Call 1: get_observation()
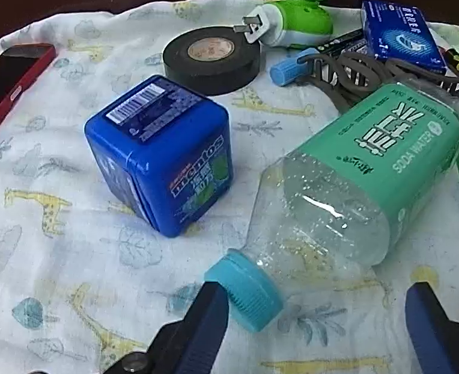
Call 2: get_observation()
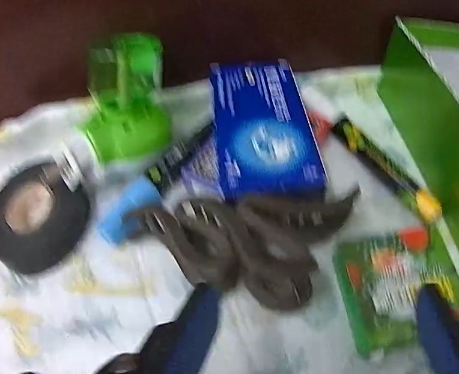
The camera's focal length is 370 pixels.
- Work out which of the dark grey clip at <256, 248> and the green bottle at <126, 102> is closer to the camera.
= dark grey clip
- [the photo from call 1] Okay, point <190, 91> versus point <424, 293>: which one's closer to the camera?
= point <424, 293>
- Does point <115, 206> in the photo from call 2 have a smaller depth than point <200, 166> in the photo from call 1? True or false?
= False
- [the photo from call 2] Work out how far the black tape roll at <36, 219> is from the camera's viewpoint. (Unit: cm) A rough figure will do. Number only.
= 20
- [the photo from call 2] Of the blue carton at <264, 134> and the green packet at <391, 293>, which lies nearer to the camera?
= green packet
